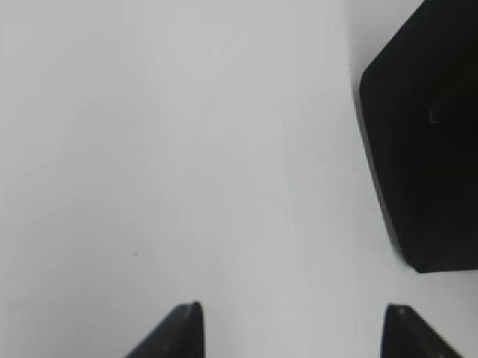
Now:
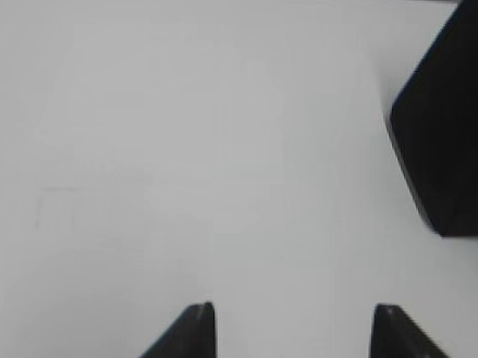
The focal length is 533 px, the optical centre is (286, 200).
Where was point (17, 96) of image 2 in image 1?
out of view
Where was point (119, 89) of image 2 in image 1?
out of view
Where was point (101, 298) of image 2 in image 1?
out of view
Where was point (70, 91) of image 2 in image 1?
out of view
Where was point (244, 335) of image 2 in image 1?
out of view
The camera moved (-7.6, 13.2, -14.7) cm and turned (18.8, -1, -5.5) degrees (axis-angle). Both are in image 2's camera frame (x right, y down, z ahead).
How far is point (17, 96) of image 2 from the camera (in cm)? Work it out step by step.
In image 1: out of view, so can't triangulate
Estimated depth ≈ 44.9 cm
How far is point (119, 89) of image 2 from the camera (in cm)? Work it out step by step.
In image 1: out of view, so can't triangulate
Estimated depth ≈ 47.4 cm
